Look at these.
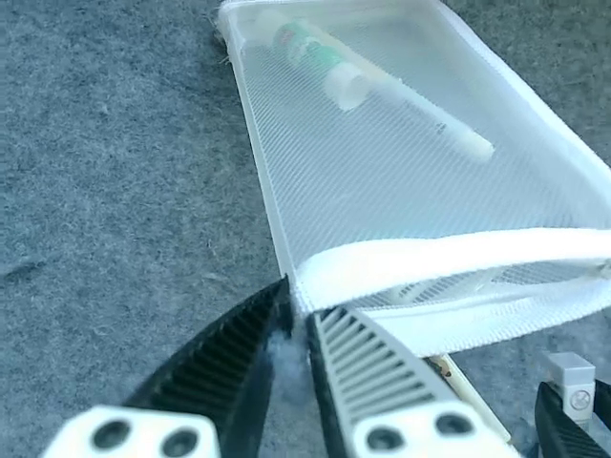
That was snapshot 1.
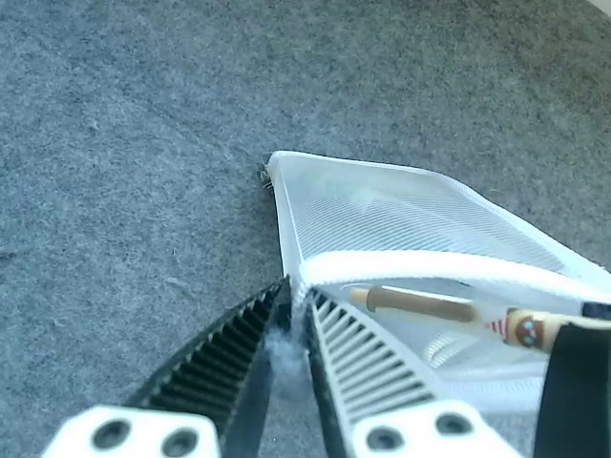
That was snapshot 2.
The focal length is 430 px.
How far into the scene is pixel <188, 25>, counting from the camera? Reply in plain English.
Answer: That's 30.0 cm.
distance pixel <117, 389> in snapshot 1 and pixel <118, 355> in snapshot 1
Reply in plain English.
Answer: Straight line: 1.9 cm.
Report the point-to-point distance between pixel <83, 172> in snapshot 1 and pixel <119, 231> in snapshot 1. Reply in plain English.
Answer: I get 4.1 cm.
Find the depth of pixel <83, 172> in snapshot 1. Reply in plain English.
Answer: Depth: 25.7 cm.
